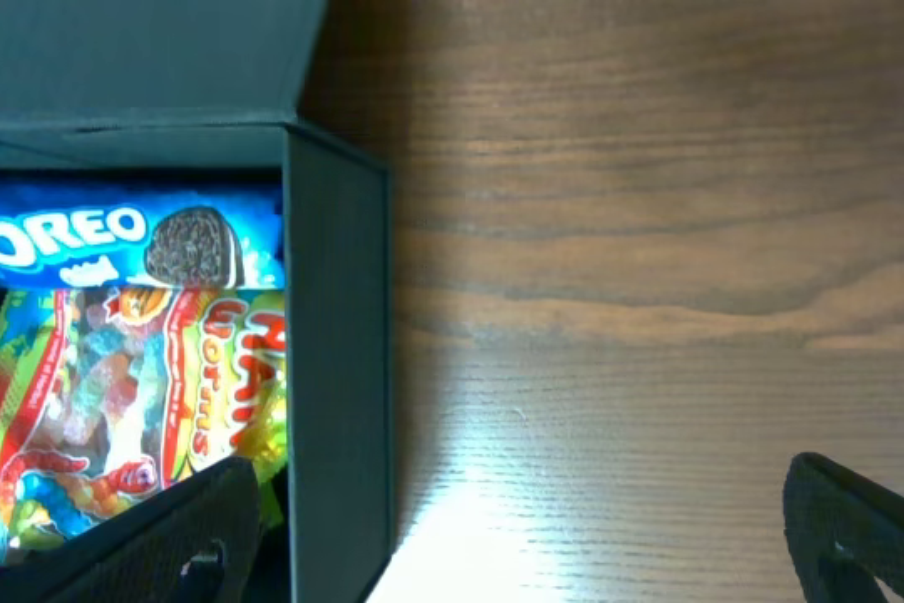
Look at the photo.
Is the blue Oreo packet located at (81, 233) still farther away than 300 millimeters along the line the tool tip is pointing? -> nope
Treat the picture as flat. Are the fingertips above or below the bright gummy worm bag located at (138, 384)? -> below
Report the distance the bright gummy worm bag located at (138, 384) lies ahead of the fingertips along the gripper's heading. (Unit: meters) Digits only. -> 0.123
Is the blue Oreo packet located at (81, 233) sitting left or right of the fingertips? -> left
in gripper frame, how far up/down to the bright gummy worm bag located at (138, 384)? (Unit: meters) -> down: 0.059
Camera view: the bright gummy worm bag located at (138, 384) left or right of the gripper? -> left
